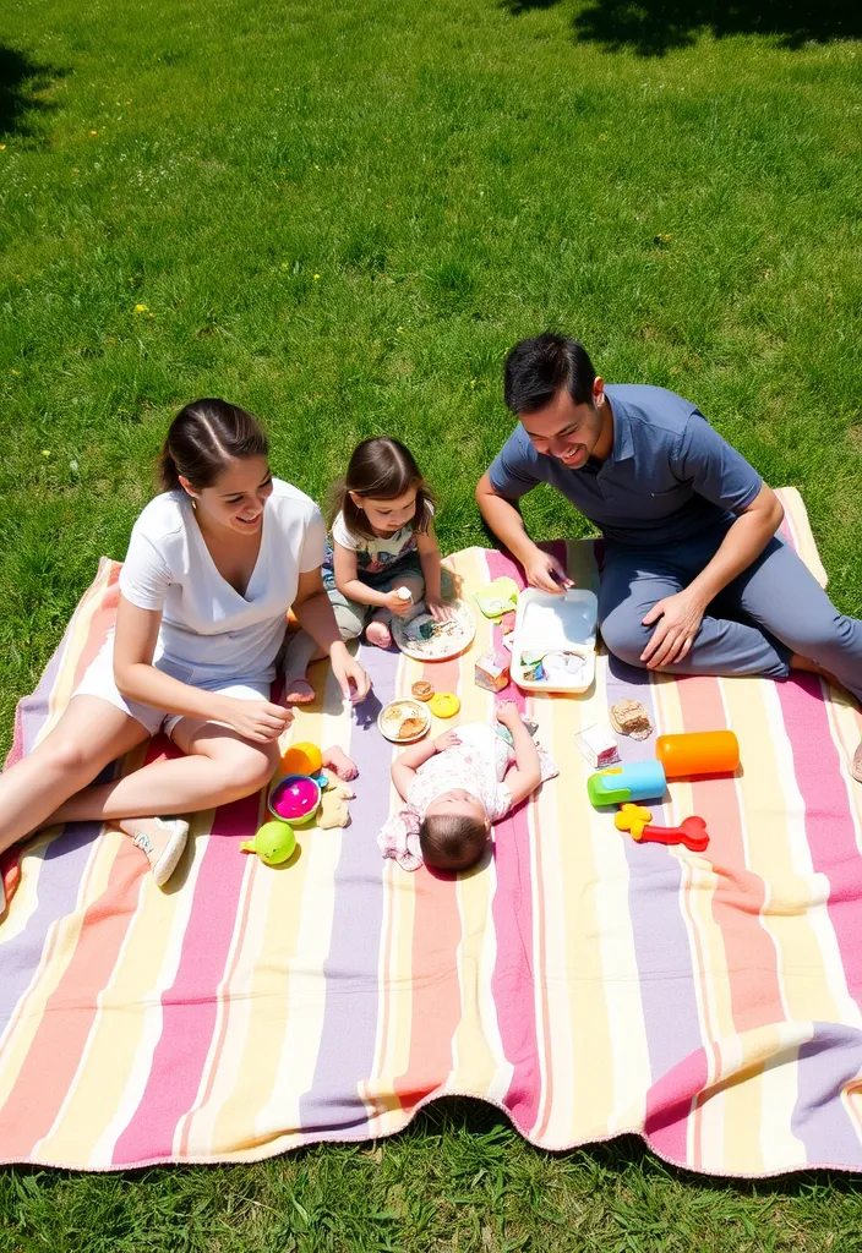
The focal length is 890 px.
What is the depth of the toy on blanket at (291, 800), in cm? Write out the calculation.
Edges: (268, 800), (321, 800)
Physical size ~ 18.4 cm
Apparent size = 321 - 268 = 53 px
Depth = focal length * physical size / apparent size = 890 * 18.4 / 53 = 309.0 cm
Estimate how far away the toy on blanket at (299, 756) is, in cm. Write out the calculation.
Edges: (281, 759), (322, 759)
Physical size ~ 14.9 cm
Apparent size = 322 - 281 = 41 px
Depth = focal length * physical size / apparent size = 890 * 14.9 / 41 = 323.4 cm
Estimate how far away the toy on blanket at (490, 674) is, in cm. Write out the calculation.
Edges: (493, 650), (493, 692)
Physical size ~ 16.4 cm
Apparent size = 692 - 650 = 42 px
Depth = focal length * physical size / apparent size = 890 * 16.4 / 42 = 347.5 cm
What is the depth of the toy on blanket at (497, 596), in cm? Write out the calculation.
Edges: (479, 609), (519, 589)
Physical size ~ 19.1 cm
Apparent size = sqrt((519 - 479)**2 + (609 - 589)**2) = 45 px
Depth = focal length * physical size / apparent size = 890 * 19.1 / 45 = 377.8 cm
